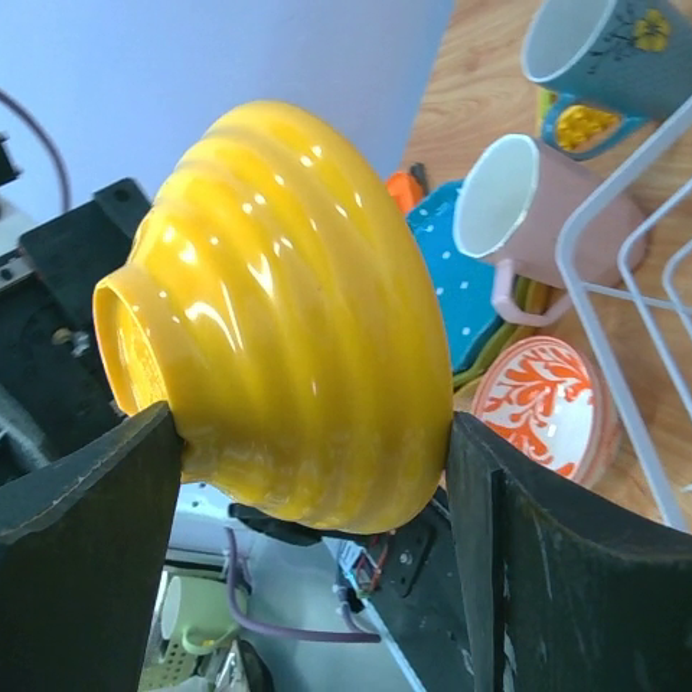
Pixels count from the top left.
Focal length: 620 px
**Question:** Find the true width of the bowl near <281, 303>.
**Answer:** approx. 0.066 m

